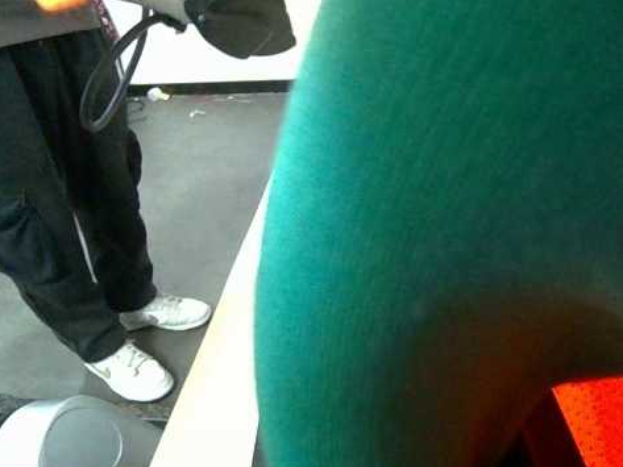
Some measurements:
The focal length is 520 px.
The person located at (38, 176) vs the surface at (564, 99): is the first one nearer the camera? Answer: No.
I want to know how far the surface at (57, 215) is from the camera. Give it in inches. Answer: 37.4 inches.
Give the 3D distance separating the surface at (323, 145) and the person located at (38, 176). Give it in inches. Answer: 38.1 inches or so.
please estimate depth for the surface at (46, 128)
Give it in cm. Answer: That's 90.8 centimeters.
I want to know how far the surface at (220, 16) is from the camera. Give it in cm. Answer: It's 32.7 centimeters away.
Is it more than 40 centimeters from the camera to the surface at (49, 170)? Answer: Yes.
